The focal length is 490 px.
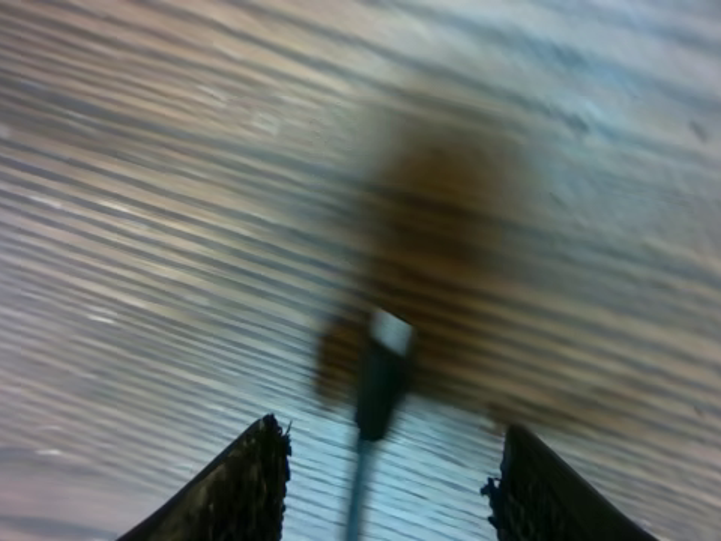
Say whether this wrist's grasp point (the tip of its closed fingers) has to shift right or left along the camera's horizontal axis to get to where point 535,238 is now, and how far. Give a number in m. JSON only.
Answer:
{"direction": "right", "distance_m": 0.029}

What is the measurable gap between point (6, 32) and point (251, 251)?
74mm

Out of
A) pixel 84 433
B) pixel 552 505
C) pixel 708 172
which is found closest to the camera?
pixel 552 505

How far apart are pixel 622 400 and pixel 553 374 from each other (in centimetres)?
1.6

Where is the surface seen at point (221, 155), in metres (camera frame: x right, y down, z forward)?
(-0.030, -0.025, 0.110)

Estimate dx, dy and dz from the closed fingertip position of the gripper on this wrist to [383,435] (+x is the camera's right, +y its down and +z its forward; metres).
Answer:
(-0.002, 0.004, 0.020)

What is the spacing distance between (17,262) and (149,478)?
6.3 centimetres

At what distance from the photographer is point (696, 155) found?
0.293 ft

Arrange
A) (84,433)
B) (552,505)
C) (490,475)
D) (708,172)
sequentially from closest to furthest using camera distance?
1. (552,505)
2. (708,172)
3. (490,475)
4. (84,433)

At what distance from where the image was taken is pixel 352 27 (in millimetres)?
99

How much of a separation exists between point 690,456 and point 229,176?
118mm

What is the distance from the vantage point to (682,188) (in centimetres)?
9.1

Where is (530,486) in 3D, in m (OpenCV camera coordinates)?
(0.026, 0.033, 0.073)

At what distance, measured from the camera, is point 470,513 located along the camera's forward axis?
11.3 cm

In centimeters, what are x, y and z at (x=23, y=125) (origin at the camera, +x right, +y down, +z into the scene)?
(-7.8, -3.4, 11.9)

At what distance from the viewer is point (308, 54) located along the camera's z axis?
0.335ft

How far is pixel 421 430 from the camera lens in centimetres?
11.2

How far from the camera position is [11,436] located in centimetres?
13.7

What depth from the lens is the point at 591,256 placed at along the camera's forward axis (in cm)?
9.7

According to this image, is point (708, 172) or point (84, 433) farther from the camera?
point (84, 433)

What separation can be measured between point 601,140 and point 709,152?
0.068 ft

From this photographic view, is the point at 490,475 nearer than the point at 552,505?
No

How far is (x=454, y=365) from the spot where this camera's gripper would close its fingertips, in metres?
0.02

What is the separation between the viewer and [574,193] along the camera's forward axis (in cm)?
9.5

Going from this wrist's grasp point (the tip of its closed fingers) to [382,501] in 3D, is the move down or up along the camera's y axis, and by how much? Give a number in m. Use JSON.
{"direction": "down", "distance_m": 0.021}

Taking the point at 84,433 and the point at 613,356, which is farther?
the point at 84,433

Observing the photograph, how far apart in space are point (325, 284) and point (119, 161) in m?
0.06
